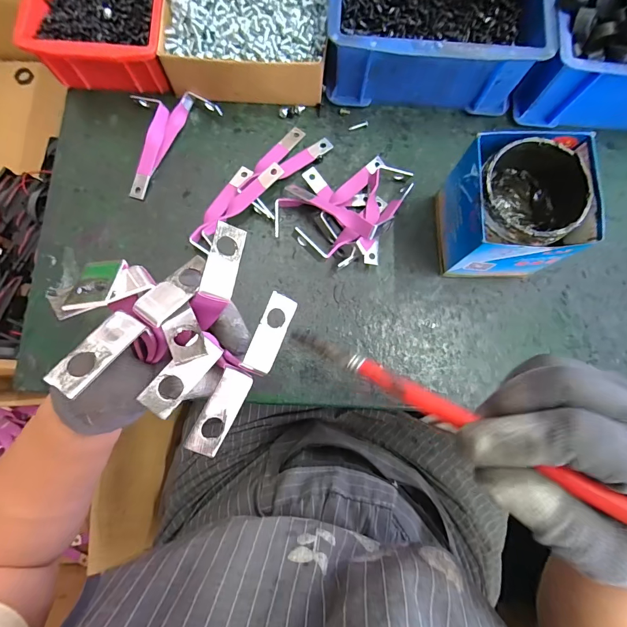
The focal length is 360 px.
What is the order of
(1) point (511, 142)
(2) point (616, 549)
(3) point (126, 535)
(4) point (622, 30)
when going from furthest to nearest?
(3) point (126, 535)
(4) point (622, 30)
(1) point (511, 142)
(2) point (616, 549)

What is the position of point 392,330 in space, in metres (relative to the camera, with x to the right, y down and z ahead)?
(0.079, 0.017, 0.358)

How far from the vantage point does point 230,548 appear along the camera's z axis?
0.244 metres

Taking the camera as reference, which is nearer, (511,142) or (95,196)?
(511,142)

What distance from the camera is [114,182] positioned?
38.0cm

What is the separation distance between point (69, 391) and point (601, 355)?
44.2 cm

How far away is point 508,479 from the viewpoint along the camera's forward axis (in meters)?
0.152

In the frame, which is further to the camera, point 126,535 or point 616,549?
point 126,535

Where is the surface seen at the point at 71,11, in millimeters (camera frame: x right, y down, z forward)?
(-246, -307, 365)

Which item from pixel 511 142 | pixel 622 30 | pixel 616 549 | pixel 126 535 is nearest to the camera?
pixel 616 549

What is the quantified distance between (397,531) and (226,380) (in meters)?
0.280

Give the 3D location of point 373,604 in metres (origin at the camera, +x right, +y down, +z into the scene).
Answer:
(0.032, 0.158, 0.195)

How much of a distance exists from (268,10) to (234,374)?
0.365 m

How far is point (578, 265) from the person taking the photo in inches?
14.81

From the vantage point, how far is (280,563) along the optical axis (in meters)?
0.243

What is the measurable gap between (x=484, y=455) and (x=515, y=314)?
0.860 feet

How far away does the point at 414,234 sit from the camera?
378 mm

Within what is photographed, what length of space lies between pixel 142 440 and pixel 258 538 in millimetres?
318

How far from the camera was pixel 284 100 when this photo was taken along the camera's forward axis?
38.7 cm

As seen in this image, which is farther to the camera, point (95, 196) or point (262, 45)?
point (95, 196)

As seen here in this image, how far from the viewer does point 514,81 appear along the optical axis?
0.357 m

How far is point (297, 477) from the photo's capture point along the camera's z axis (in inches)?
14.38

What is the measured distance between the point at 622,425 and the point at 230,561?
0.758ft
